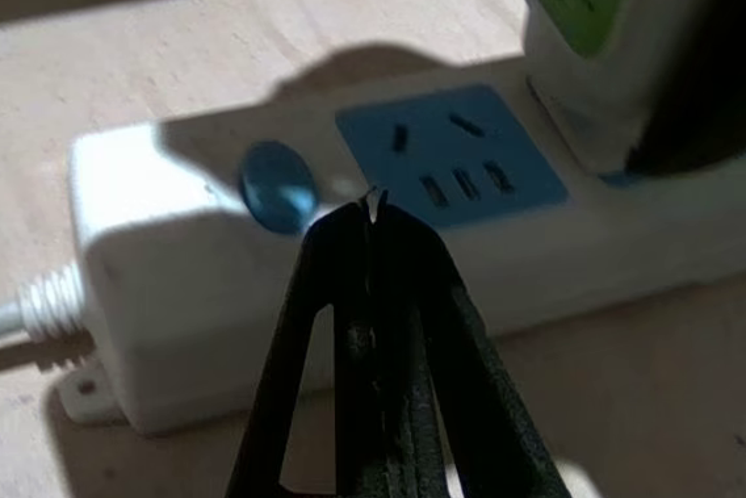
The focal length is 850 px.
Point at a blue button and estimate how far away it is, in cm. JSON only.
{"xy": [277, 185], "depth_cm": 13.6}
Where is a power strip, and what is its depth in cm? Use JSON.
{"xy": [202, 189], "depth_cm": 13.8}
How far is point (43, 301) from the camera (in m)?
0.141
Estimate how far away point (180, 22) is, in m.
0.220
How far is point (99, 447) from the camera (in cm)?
14.2
